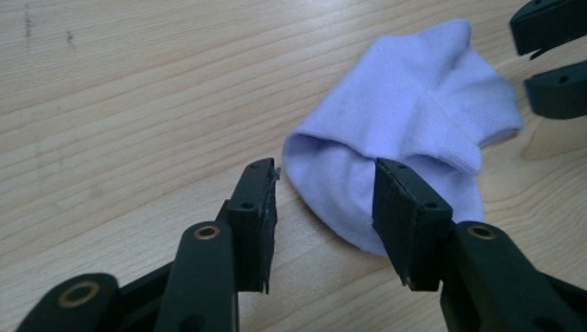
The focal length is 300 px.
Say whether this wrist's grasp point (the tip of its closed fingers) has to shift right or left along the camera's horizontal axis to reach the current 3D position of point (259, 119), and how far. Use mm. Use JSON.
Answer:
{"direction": "left", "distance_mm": 26}

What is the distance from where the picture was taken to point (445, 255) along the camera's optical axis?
0.069m

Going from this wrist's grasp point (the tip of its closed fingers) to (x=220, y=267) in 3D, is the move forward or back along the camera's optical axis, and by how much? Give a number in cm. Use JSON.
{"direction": "back", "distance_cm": 5.4}

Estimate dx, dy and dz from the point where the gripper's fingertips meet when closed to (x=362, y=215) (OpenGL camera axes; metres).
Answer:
(0.017, -0.011, -0.002)

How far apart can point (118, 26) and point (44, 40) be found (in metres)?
0.039

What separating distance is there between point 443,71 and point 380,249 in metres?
0.103

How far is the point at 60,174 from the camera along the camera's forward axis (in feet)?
0.432

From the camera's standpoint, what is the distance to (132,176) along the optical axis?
0.133 metres

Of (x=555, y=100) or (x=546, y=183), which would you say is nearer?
(x=555, y=100)

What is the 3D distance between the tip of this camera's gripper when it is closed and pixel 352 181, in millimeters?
19

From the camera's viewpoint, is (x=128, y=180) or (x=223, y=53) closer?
(x=128, y=180)

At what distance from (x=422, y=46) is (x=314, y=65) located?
59mm

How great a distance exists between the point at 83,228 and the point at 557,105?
0.195m

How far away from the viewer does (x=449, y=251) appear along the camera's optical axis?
0.222 feet

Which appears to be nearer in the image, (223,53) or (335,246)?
(335,246)

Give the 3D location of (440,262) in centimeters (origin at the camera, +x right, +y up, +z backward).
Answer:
(3.5, -2.3, -7.0)

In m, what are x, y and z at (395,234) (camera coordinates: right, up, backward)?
(0.027, -0.018, -0.080)

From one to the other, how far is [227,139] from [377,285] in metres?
0.091

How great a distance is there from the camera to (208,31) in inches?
6.90

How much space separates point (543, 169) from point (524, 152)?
0.43 inches

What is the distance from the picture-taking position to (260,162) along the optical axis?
98 millimetres

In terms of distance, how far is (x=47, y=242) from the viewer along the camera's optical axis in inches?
4.68

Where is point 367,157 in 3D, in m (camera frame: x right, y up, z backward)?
(0.032, 0.004, -0.130)

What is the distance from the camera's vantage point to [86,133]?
142mm

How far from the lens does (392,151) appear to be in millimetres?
133
